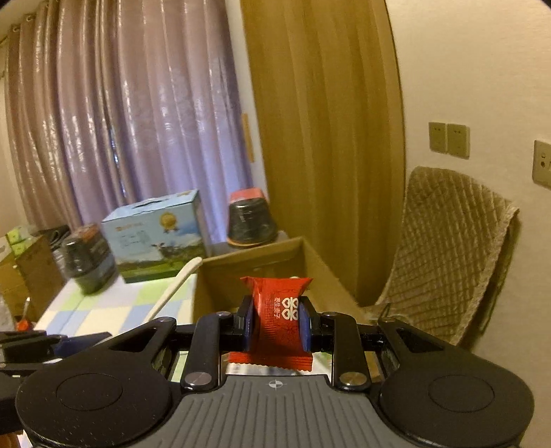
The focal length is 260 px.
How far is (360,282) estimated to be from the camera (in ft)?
3.305

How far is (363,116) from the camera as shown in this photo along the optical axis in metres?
0.774

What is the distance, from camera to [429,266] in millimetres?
692

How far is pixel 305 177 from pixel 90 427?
2.680ft

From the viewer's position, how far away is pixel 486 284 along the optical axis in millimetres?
456

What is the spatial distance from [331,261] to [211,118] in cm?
105.6

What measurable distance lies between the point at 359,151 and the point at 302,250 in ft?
1.545

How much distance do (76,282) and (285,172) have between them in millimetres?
722

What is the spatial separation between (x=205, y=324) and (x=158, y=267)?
0.658m

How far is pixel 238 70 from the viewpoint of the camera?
1221mm

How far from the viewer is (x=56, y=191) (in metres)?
1.348

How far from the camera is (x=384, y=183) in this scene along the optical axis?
2.858 feet

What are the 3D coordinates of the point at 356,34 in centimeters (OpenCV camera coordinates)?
(25.9, -61.9, 66.7)

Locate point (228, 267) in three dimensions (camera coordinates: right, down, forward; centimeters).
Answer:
(-9.1, 8.2, 49.7)

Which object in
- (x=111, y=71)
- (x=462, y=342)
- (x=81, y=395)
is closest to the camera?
(x=81, y=395)

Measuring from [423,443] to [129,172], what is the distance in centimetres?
172.1

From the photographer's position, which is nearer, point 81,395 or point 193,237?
point 81,395

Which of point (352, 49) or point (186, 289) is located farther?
point (352, 49)

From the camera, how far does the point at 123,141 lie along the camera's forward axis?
1.372 meters

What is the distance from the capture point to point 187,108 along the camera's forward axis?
4.575 ft

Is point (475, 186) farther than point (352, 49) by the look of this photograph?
No

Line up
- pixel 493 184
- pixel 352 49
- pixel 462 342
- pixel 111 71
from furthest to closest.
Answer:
pixel 111 71, pixel 352 49, pixel 462 342, pixel 493 184

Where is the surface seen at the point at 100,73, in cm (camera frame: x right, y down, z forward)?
(-107.6, -95.2, 117.0)
